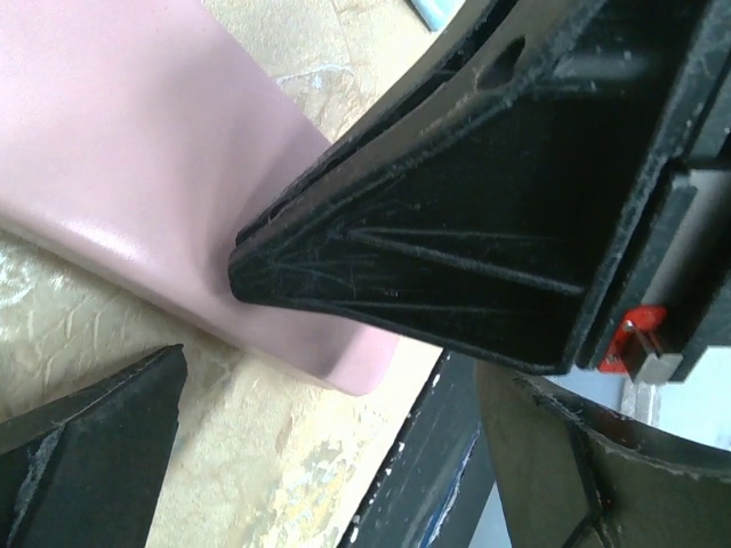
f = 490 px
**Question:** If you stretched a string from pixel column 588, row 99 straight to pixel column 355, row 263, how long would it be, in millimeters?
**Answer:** I'd say 54 millimeters.

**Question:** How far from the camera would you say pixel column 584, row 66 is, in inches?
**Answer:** It's roughly 3 inches from the lens.

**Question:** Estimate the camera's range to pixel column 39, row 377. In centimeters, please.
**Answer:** I'd estimate 12 centimeters.

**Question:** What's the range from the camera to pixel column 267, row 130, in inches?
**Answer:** I'd say 5 inches.

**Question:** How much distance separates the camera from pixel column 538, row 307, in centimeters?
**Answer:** Maybe 10 centimeters.

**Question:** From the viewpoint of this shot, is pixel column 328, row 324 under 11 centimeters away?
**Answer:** No.

